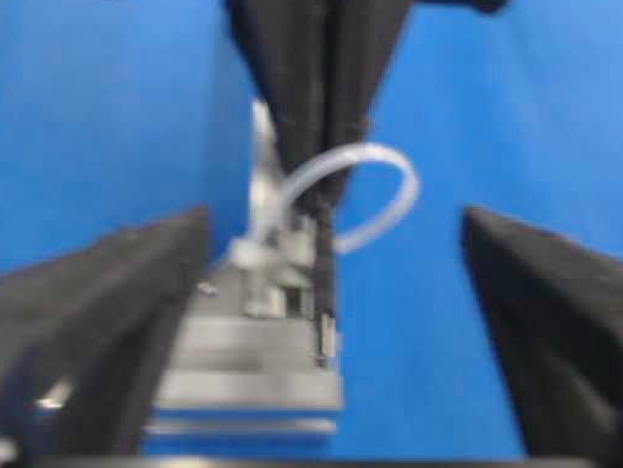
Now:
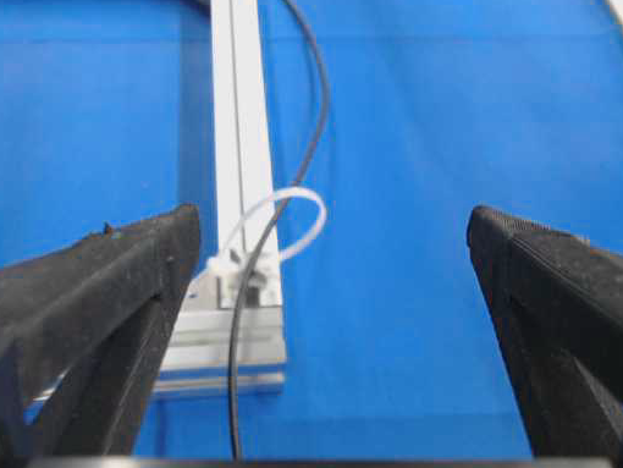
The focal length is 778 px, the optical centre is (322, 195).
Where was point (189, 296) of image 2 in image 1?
[208, 294]
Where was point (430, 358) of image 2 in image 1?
hidden
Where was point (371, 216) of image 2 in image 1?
[467, 192]
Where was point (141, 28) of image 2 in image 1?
out of view
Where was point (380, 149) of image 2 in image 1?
[480, 102]
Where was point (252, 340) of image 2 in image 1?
[292, 367]
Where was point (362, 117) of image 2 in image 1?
[456, 58]
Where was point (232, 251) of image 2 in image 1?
[269, 233]
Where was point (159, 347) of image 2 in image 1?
on the gripper
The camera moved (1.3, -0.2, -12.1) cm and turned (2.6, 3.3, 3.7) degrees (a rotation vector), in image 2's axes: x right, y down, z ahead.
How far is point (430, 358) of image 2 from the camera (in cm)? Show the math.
Match in image 1: hidden, so can't triangulate
Estimated depth: about 38.4 cm
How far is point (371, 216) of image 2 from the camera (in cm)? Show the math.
Match in image 1: (467, 192)
Lens distortion: small
With the camera's turn undone = (467, 192) rotated by (-2.6, -3.3, -3.7) degrees = (422, 219)
Shift in x = 422 - 371 = 51 px
Pixels from centre = 422 - 322 = 100 px
Depth = (focal length * move right - pixels from centre * move ahead) / shift = (778 * 1.3 - 100 * (-12.1)) / 51 = (1011.4 - (-1210)) / 51 = 2221.4 / 51 = 43.6 cm
